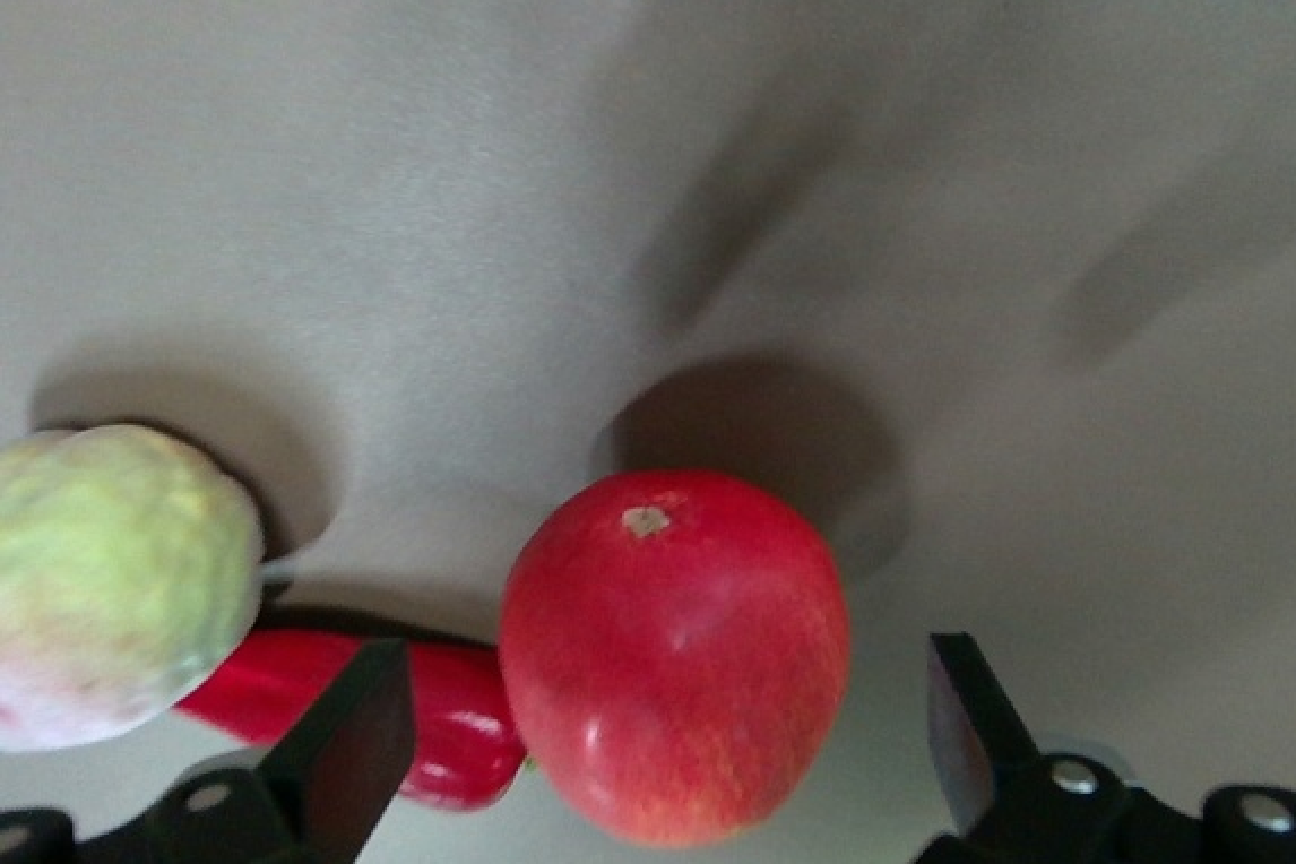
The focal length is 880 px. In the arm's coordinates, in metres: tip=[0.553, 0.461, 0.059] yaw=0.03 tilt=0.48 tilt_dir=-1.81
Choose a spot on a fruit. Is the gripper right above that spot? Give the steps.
Fruit: at (675, 652)
Where the gripper would land: (671, 652)
Offset right in the picture ≈ 0.002 m
Offset up in the picture ≈ 0.006 m
Picture right, in the arm's axes = (cos(yaw), sin(yaw)) = (cos(0.03), sin(0.03)) = (1.000, 0.030)
Picture up, in the arm's axes = (-sin(yaw), cos(yaw)) = (-0.030, 1.000)
Move = offset right × picture right + offset up × picture up = 0.002 × (1.000, 0.030) + 0.006 × (-0.030, 1.000) = (0.002, 0.006) m
Goal = tip + move = (0.553, 0.461) + (0.002, 0.006) = (0.555, 0.467) m
Length of the move = √(0.002² + 0.006²) = 0.006 m
Lined up (within 0.02 m)? 0.006 < 0.02, so yes
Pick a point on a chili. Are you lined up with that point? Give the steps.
Chili: at (433, 704)
Where the gripper would land: (671, 652)
Offset right in the picture ≈ -0.073 m
Offset up in the picture ≈ -0.072 m
Picture right, in the arm's axes = (cos(yaw), sin(yaw)) = (cos(0.03), sin(0.03)) = (1.000, 0.030)
Picture up, in the arm's axes = (-sin(yaw), cos(yaw)) = (-0.030, 1.000)
Move = offset right × picture right + offset up × picture up = -0.073 × (1.000, 0.030) + (-0.072) × (-0.030, 1.000) = (-0.071, -0.074) m
Goal = tip + move = (0.553, 0.461) + (-0.071, -0.074) = (0.482, 0.387) m
Length of the move = √((-0.071)² + (-0.074)²) = 0.103 m
Lined up (within 0.02 m)? 0.103 ≥ 0.02, so no
